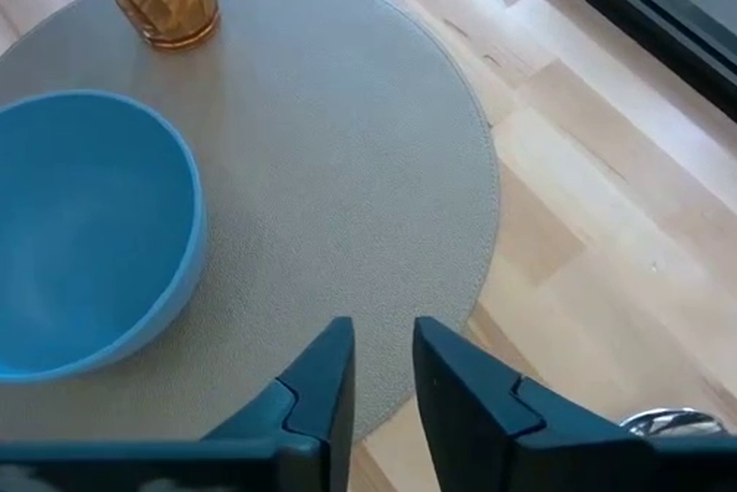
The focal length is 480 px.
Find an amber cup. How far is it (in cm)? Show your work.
Position in the image: (176, 22)
Opposite edges: (132, 24), (218, 24)
Apparent size = 218 - 132 = 86 px
True size ~ 5.8 cm
Depth = focal length * true size / apparent size = 480 * 5.8 / 86 = 32.4 cm
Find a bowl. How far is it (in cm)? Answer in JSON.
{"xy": [49, 240], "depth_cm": 28.0}
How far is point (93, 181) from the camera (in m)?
0.282
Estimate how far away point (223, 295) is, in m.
0.287
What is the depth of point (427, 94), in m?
0.327
